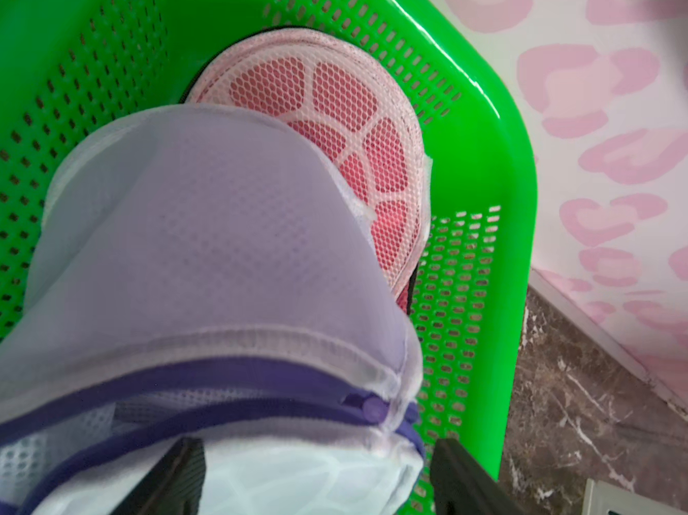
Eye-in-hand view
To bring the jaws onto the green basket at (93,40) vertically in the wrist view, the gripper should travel 9.9 centimetres up.
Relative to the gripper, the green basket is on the left.
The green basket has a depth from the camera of 13.5 centimetres.
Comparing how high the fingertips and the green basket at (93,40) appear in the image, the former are lower.
